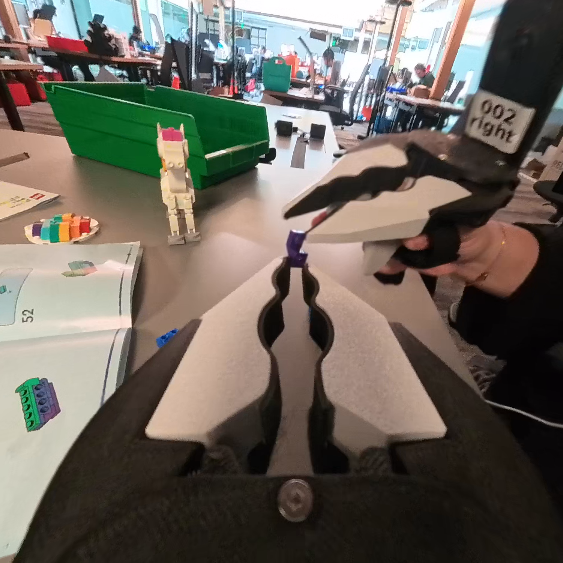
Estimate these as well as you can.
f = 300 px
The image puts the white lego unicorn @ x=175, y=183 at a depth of 12.5 inches.
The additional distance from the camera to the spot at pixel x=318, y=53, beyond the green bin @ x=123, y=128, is 170.4 inches.
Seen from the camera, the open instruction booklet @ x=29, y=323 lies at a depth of 8.6 inches.
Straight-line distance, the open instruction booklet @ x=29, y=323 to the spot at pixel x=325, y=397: 9.2 inches.
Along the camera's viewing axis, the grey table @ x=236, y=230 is 15.0 inches out.
